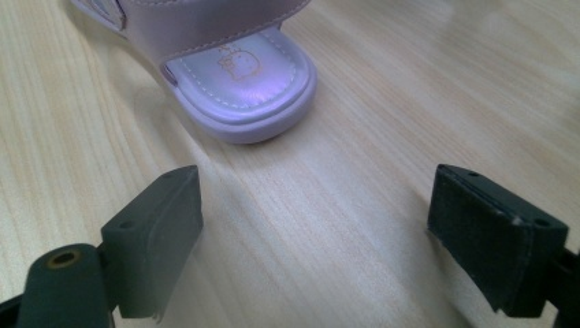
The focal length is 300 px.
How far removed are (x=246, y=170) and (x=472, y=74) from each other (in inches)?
4.43

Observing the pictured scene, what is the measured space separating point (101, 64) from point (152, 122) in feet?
0.156

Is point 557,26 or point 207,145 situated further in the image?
point 557,26

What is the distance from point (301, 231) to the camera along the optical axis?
0.335ft

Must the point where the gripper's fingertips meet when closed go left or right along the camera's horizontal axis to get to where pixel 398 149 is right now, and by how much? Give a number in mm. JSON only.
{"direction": "right", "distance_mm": 34}

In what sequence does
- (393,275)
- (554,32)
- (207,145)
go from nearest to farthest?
1. (393,275)
2. (207,145)
3. (554,32)

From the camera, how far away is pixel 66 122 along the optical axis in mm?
126

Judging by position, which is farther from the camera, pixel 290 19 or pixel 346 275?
pixel 290 19

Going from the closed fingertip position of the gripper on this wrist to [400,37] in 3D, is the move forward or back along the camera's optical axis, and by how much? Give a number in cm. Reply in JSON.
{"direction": "forward", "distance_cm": 3.7}

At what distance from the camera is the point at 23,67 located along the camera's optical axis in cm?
14.1

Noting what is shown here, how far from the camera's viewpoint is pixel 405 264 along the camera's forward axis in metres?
0.096

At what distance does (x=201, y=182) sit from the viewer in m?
0.112

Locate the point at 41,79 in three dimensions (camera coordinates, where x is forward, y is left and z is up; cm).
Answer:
(13.8, 11.6, 3.9)

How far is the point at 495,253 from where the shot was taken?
0.206 feet

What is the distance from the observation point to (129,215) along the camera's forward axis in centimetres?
6.5

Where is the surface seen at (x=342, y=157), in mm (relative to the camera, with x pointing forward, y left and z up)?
(116, -21, 2)

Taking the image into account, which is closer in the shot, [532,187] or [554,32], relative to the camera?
[532,187]

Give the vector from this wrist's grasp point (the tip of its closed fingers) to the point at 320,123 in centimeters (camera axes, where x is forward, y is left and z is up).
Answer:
(1.2, -0.4, 2.3)

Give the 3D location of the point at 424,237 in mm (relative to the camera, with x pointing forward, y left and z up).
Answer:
(100, -46, -25)

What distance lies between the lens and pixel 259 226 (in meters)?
0.103

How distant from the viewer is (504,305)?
62mm

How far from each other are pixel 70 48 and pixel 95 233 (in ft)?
0.339

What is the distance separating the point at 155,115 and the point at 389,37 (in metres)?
0.118

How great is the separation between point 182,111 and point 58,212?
5.9cm

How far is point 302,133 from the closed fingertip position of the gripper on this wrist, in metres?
0.022

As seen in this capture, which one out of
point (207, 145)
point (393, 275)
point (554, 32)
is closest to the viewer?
point (393, 275)

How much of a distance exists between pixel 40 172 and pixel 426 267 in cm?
14.5
